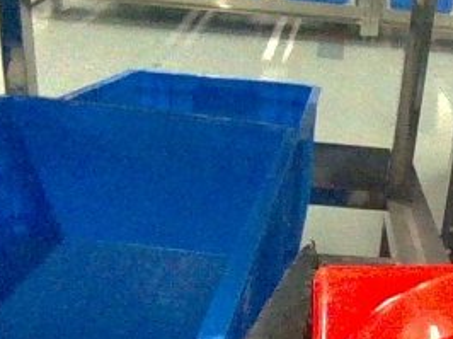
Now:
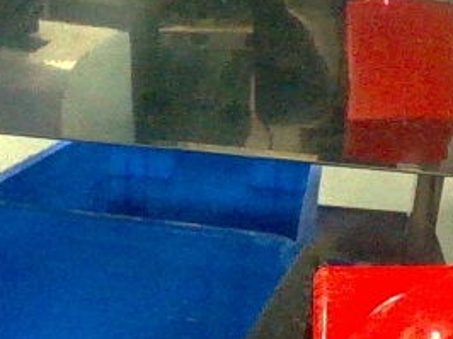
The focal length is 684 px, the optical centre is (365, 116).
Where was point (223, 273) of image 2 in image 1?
[243, 153]
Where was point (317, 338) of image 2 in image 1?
on the gripper
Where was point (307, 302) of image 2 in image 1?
on the gripper
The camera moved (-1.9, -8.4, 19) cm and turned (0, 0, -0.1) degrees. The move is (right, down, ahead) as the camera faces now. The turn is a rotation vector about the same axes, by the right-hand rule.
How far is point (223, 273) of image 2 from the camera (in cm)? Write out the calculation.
In image 1: (243, 153)
Lens distortion: small
Corrected for the turn = (243, 153) rotated by (0, 0, 0.1) degrees = (243, 153)
Shift in y = 153 − 273 = -120 px
Pixels from centre = 153 − 116 = 37 px
Depth = (focal length × move down − pixels from centre × move ahead) / shift = (684 × (-8.4) − 37 × 19) / (-120) = (-5745.6 − 703) / (-120) = -6448.6 / (-120) = 53.7 cm
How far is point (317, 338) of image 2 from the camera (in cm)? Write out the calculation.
In image 1: it moves with the camera, so can't triangulate
Estimated depth ≈ 7.0 cm
